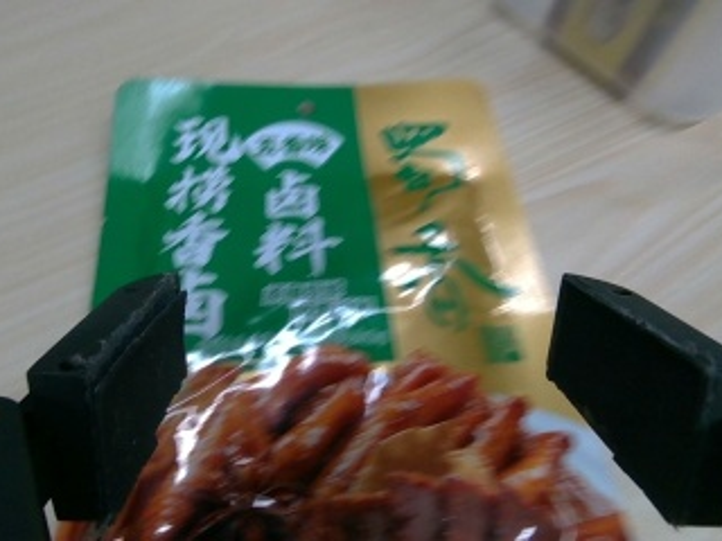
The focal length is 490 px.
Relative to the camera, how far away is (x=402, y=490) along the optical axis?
13.9 centimetres

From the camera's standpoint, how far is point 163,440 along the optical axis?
141 millimetres

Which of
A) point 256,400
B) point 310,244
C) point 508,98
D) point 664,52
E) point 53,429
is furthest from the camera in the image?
point 508,98

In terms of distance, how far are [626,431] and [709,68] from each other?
7.25 inches

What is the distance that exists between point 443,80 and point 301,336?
144mm

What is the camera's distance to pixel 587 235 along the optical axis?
202 millimetres

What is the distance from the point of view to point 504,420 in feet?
0.506

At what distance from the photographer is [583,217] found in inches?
8.14

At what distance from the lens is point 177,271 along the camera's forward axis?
168 millimetres

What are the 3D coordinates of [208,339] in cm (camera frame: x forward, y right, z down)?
(15.6, -5.0, 2.2)

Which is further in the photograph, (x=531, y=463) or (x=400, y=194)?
(x=400, y=194)

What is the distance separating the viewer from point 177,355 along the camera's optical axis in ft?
0.278

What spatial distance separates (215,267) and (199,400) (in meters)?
0.047

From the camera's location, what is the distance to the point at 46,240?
7.38 inches

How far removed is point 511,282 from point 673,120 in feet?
0.399

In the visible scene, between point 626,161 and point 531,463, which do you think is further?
point 626,161

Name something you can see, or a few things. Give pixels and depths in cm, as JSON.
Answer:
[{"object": "sauce packet", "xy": [298, 226], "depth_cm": 18.2}]

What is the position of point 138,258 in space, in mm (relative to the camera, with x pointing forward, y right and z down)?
(171, -80, -4)
